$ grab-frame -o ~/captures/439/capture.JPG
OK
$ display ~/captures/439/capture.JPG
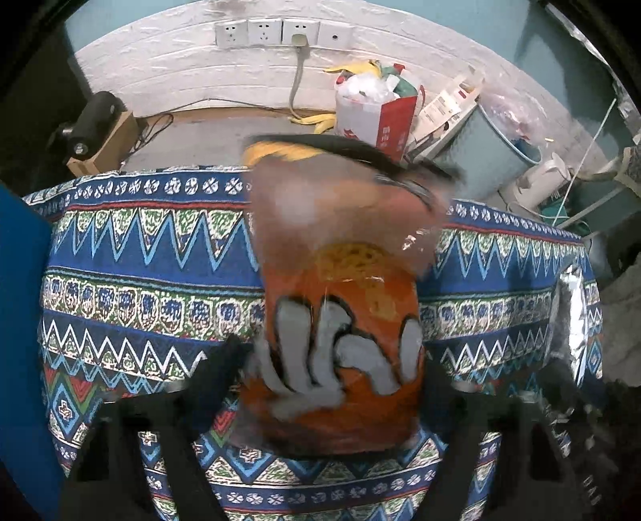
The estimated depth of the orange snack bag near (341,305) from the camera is 71 mm.
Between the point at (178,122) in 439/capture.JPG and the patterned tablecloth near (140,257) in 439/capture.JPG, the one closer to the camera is the patterned tablecloth near (140,257) in 439/capture.JPG.
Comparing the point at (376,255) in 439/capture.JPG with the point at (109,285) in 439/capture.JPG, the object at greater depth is the point at (109,285) in 439/capture.JPG.
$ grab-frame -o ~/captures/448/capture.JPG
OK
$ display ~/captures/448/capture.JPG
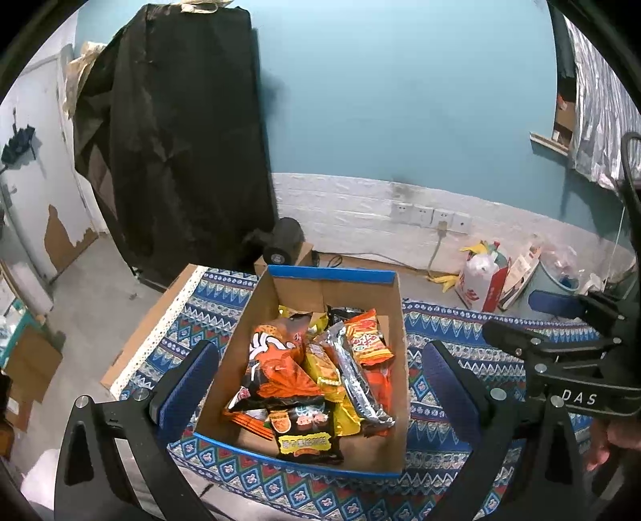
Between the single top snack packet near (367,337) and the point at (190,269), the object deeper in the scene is the point at (190,269).
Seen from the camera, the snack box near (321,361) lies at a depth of 312 mm.
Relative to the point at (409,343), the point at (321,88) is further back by 305 mm.
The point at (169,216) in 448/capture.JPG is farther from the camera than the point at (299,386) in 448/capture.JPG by 365 mm.
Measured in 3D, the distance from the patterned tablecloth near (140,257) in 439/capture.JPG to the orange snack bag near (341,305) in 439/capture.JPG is 134 mm.
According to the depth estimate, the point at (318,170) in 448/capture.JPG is 924 mm from the camera.
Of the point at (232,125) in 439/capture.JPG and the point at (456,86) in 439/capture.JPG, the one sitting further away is the point at (232,125) in 439/capture.JPG.
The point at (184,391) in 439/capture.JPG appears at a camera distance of 66 mm.
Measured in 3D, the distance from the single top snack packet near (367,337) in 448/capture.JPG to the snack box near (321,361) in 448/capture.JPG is 71 mm.
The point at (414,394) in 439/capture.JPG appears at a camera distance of 78 mm.
